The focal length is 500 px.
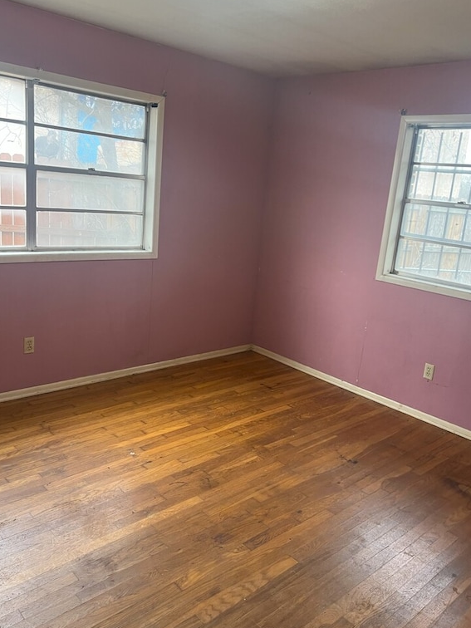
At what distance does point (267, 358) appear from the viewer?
477cm

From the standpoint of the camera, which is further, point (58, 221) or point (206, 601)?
point (58, 221)

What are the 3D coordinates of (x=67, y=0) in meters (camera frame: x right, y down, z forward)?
(-0.95, -1.78, 2.77)

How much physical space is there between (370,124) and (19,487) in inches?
133

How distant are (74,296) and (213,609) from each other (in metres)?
2.35

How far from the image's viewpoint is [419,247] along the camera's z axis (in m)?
3.71

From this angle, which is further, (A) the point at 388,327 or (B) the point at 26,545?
(A) the point at 388,327

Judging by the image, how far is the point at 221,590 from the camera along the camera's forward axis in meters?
1.97

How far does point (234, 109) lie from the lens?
13.7 feet

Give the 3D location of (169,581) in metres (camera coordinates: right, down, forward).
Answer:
(-0.26, 1.06, 1.99)

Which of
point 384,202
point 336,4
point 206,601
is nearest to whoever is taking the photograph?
point 206,601

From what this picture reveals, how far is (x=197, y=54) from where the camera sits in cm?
377

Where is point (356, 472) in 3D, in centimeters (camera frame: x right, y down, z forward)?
(70, 92, 290)

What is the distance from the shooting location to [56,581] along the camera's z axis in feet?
6.38

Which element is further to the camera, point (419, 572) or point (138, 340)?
point (138, 340)

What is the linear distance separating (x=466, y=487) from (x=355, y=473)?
627 millimetres

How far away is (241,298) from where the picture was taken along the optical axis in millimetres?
4729

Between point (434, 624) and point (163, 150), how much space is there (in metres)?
3.33

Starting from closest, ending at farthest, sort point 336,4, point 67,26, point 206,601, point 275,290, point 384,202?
point 206,601 < point 336,4 < point 67,26 < point 384,202 < point 275,290

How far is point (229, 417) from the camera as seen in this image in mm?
3469

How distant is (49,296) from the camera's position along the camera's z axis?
343 cm

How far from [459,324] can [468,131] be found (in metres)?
1.32

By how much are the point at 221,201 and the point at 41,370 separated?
201 cm
